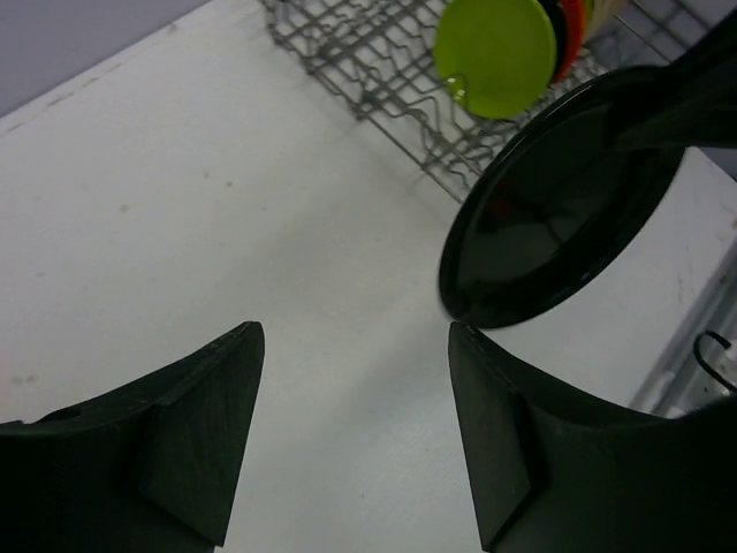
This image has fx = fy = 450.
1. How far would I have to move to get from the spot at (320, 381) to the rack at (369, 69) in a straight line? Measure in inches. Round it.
15
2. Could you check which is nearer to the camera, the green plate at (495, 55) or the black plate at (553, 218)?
black plate
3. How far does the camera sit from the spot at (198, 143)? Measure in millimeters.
490
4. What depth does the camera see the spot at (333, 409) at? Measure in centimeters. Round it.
44
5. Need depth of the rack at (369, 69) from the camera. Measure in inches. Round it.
22
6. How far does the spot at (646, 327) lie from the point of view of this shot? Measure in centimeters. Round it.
53
